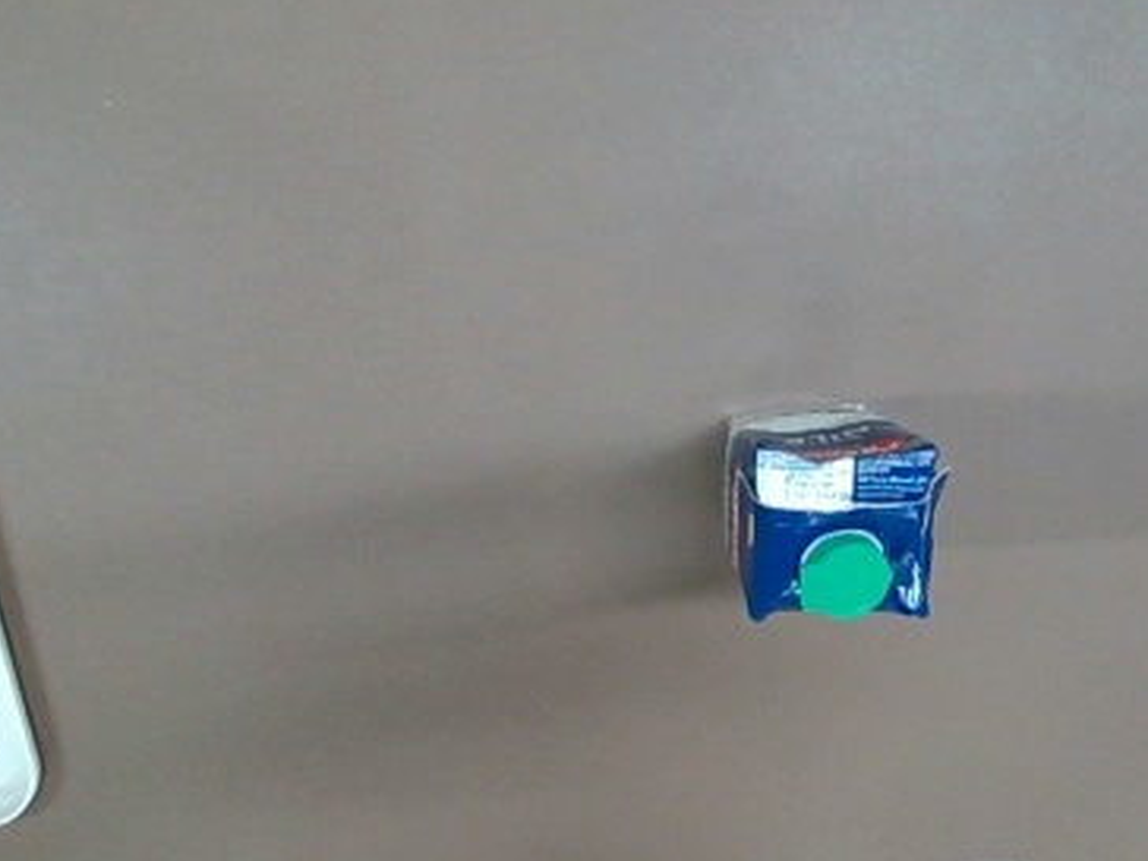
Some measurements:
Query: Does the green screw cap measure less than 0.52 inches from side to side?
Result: no
